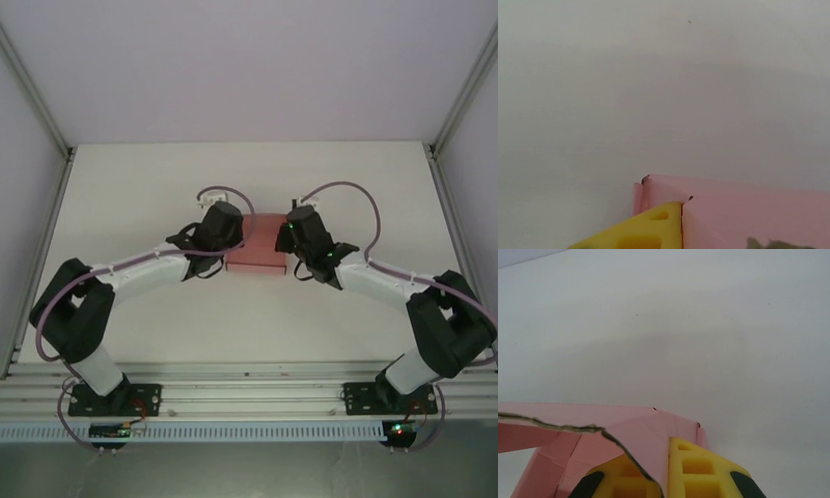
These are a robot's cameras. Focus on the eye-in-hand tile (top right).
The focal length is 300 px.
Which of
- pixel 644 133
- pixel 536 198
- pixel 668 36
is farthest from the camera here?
pixel 668 36

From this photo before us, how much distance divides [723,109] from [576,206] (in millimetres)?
137

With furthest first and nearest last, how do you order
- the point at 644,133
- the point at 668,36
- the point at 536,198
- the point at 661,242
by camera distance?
the point at 668,36 → the point at 644,133 → the point at 536,198 → the point at 661,242

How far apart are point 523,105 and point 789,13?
0.28 m

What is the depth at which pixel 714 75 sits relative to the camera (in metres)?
0.26

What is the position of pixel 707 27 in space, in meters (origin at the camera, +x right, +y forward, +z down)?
(0.041, 0.277, -0.093)

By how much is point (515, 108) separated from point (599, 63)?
7.0 centimetres

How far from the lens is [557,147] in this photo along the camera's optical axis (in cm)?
20.7

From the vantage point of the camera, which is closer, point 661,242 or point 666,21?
point 661,242

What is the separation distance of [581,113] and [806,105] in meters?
0.20

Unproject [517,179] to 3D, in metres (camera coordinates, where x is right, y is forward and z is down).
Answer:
(-0.094, 0.194, 0.035)

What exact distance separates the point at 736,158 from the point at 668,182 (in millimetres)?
61

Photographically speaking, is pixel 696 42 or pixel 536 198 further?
pixel 696 42

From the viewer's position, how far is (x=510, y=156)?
7.79 inches

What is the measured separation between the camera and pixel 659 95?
9.42 inches

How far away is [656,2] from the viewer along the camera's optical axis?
0.896 feet

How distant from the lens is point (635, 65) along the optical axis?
0.24 metres

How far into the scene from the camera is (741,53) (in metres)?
0.28

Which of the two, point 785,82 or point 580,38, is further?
point 785,82

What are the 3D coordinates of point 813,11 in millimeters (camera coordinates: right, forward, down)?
(169, 322, -127)

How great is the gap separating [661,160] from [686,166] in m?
0.02

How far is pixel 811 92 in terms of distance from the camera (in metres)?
0.28

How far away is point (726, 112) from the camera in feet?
0.82
